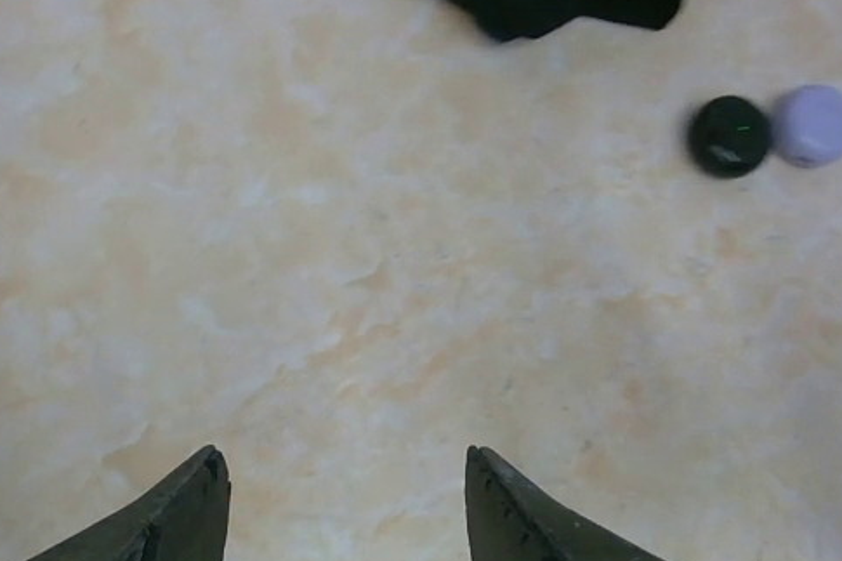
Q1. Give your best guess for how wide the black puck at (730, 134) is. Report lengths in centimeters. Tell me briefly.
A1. The black puck at (730, 134) is approximately 4.7 cm in width.

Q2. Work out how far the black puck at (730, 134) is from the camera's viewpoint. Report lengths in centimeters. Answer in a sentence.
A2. Seen from the camera, the black puck at (730, 134) lies at a depth of 38.7 cm.

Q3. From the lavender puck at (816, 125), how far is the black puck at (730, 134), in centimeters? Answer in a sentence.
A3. The Euclidean distance from the lavender puck at (816, 125) to the black puck at (730, 134) measures 5.9 cm.

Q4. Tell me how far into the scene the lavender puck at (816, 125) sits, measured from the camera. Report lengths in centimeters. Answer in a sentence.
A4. The distance between the lens and the lavender puck at (816, 125) is 39.8 cm.

